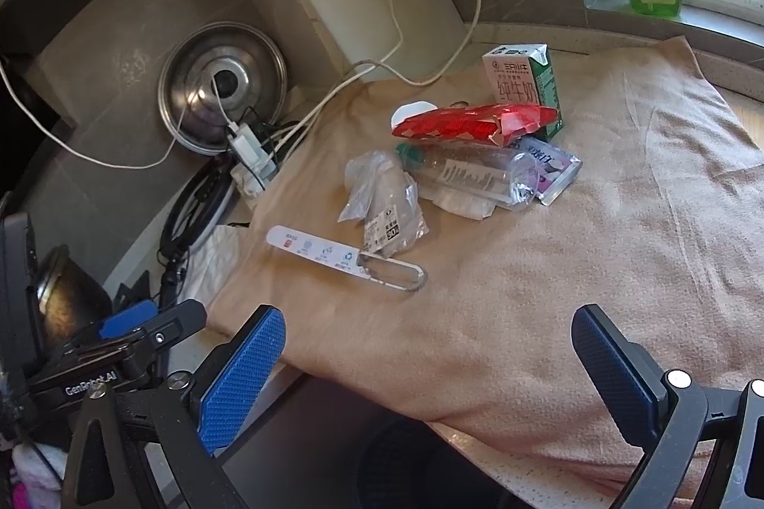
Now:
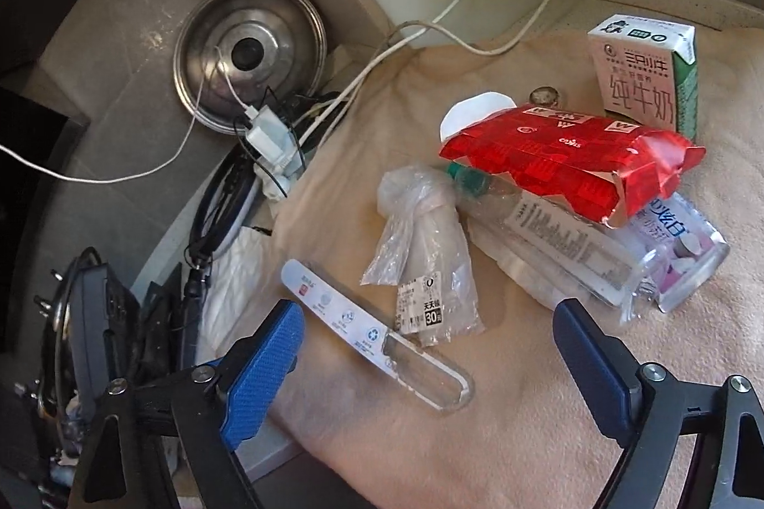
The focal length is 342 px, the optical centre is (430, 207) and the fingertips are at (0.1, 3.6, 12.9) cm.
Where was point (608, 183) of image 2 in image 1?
[491, 123]
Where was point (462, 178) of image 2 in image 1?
[406, 152]
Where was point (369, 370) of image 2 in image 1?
[346, 285]
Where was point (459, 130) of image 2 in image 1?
[403, 120]
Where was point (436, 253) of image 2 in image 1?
[391, 195]
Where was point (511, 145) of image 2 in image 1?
[437, 119]
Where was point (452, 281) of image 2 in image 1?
[404, 205]
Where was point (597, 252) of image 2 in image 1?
[497, 181]
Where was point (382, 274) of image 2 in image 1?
[354, 212]
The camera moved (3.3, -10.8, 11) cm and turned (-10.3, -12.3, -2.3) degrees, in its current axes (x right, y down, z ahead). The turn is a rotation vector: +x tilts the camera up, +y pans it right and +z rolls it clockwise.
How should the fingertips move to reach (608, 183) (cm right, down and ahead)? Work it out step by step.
In image 1: (491, 123)
Lens distortion: large, but it has little effect on this depth
Corrected for the turn = (491, 123) rotated by (10.3, 12.3, 2.3) degrees = (583, 50)
Shift in y = 50 - 183 = -133 px
Pixels from centre = 50 - 207 = -157 px
Depth = (focal length * move down - pixels from centre * move ahead) / shift = (342 * (-10.8) - (-157) * 11) / (-133) = (-3693.6 - (-1727)) / (-133) = -1966.6 / (-133) = 14.8 cm
Right of the camera: about 8.6 cm
Down from the camera: about -1.2 cm
Offset = (right, down, depth) - fingertips = (8.6, -1.2, 14.8) - (0.1, 3.6, 12.9) = (8.5, -4.8, 1.9) cm
Between the fingers? no
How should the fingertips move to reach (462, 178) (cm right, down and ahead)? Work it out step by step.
In image 1: (406, 152)
Lens distortion: small
Corrected for the turn = (406, 152) rotated by (10.3, 12.3, 2.3) degrees = (484, 86)
Shift in y = 86 - 178 = -92 px
Pixels from centre = 86 - 207 = -121 px
Depth = (focal length * move down - pixels from centre * move ahead) / shift = (342 * (-10.8) - (-121) * 11) / (-92) = (-3693.6 - (-1331)) / (-92) = -2362.6 / (-92) = 25.7 cm
Right of the camera = (x - centre x) * depth / focal length = (462 - 430) * 25.7 / 342 = 2.4 cm
Down from the camera = (y - centre y) * depth / focal length = (178 - 207) * 25.7 / 342 = -2.2 cm
Offset = (right, down, depth) - fingertips = (2.4, -2.2, 25.7) - (0.1, 3.6, 12.9) = (2.3, -5.8, 12.8) cm
Between the fingers? no
